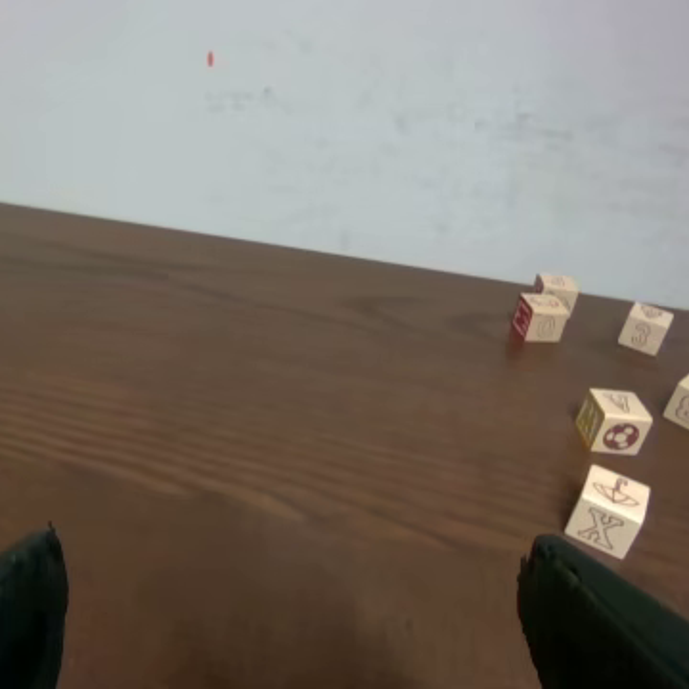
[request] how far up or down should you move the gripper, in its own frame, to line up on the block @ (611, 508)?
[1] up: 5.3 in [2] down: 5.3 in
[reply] 2
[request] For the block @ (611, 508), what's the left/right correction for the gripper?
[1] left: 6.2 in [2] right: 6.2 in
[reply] 2
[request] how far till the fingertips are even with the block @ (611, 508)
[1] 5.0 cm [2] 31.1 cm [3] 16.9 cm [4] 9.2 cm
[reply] 3
